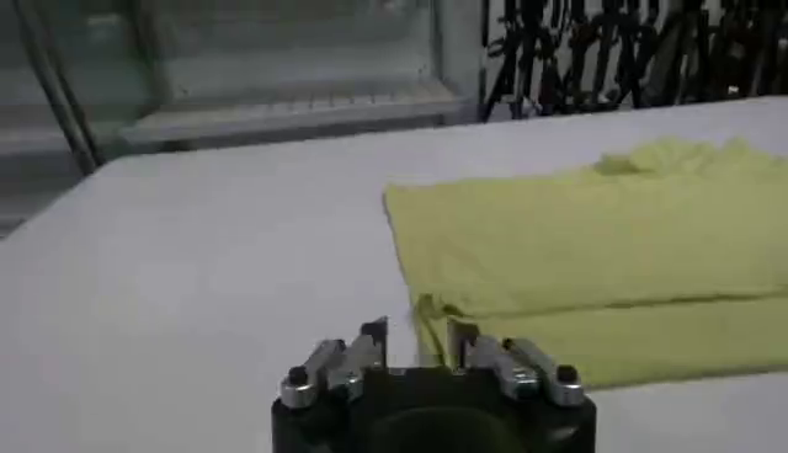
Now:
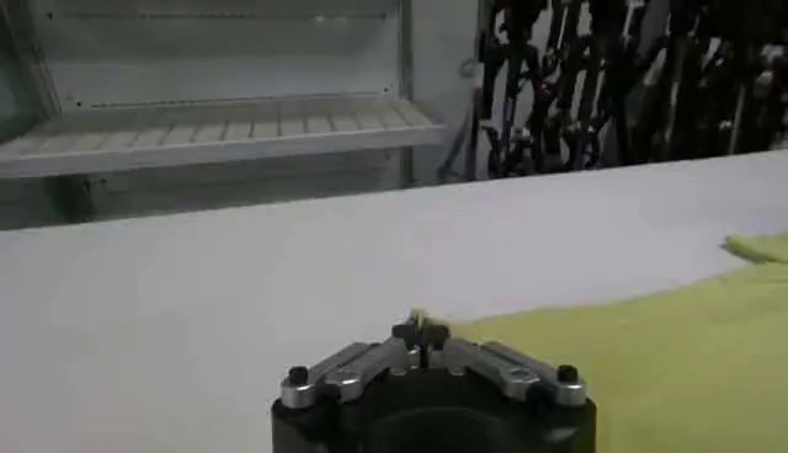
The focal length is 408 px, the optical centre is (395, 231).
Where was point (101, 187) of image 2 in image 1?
hidden
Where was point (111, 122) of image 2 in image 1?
[209, 103]
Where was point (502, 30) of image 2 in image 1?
[519, 14]
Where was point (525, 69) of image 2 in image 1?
[538, 46]
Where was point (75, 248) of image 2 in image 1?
[212, 160]
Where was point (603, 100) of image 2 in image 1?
[620, 71]
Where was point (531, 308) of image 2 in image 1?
[460, 180]
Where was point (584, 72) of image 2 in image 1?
[596, 46]
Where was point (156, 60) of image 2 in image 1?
[240, 55]
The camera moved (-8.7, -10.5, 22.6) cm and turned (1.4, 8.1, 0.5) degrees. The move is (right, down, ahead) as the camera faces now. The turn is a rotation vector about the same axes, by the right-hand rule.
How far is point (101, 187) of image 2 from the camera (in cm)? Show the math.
In image 1: hidden, so can't triangulate
Estimated depth ≈ 108.2 cm
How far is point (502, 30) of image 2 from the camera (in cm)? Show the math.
In image 1: (519, 14)
Lens distortion: small
With the camera's turn undone = (519, 14) rotated by (-1.4, -8.1, -0.5) degrees = (455, 32)
Shift in x = 455 - 502 = -47 px
Pixels from centre = 455 - 395 = 60 px
Depth = (focal length * move right - pixels from centre * move ahead) / shift = (408 * (-8.7) - 60 * 22.6) / (-47) = (-3549.6 - 1356) / (-47) = -4905.6 / (-47) = 104.4 cm
